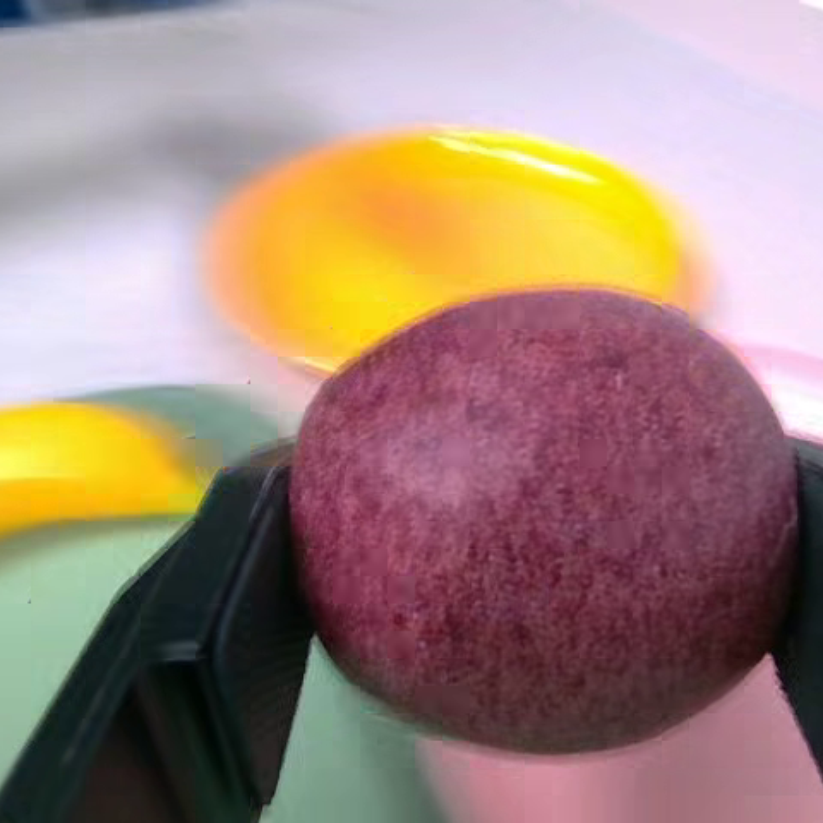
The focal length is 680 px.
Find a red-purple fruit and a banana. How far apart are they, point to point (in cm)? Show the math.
Red-purple fruit: pixel (544, 487), depth ~ 6.6 cm
Banana: pixel (11, 470), depth ~ 18.2 cm
Gap across the image ~ 13.0 cm
Depth gap = 18.2 - 6.6 = 11.6 cm
Total distance = sqrt(gap across the image**2 + depth gap**2) = sqrt(13.0**2 + 11.6**2) = 17.4 cm
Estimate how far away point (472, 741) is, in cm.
7.3
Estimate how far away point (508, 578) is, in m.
0.07
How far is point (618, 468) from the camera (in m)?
0.07
